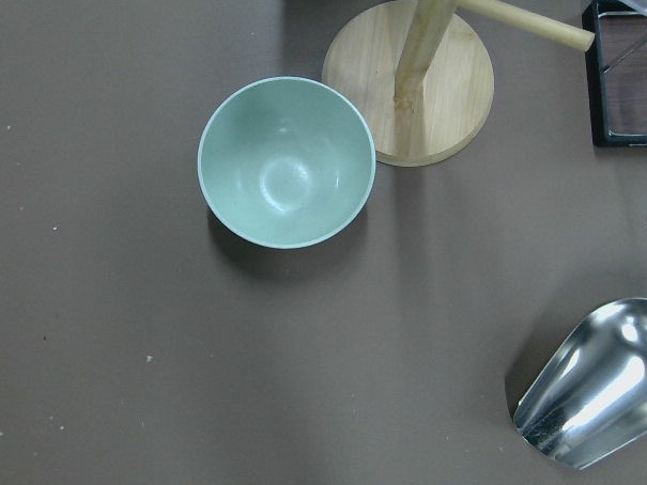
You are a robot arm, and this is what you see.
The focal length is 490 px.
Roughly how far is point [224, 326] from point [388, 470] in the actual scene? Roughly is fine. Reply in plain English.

Roughly 18 cm in a straight line.

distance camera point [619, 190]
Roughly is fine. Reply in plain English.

Roughly 43 cm.

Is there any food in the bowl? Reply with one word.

No

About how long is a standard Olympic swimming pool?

50 metres

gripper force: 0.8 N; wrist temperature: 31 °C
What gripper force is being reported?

0.8 N

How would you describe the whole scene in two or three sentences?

The view looks down on a dull, dark surface dotted with a few light specks. An empty mint-coloured bowl sits beside a light wooden stand near the top, and a polished metal scoop lies at the lower right. Part of a black-edged object shows in the upper right corner.

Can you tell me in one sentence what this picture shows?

A pale green bowl, a shiny metal scoop and a wooden stand with a round base sit on a dark grey-brown surface.

